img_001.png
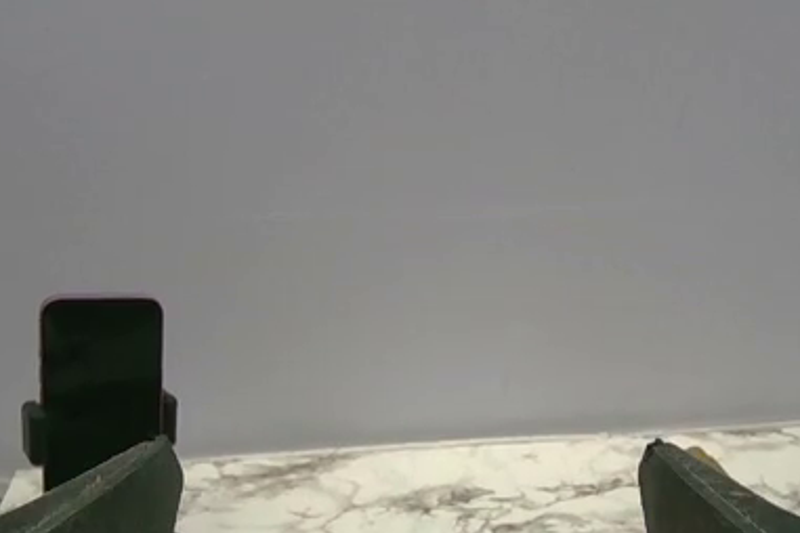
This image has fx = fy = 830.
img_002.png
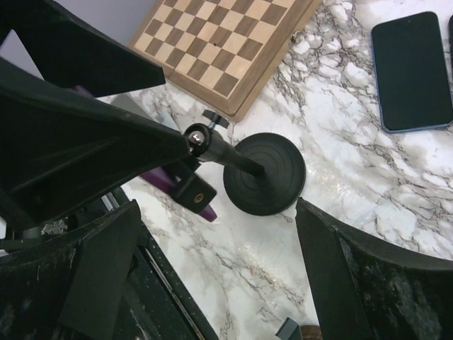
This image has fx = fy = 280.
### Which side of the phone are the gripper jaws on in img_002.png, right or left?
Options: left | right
left

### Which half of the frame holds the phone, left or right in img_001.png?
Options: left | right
left

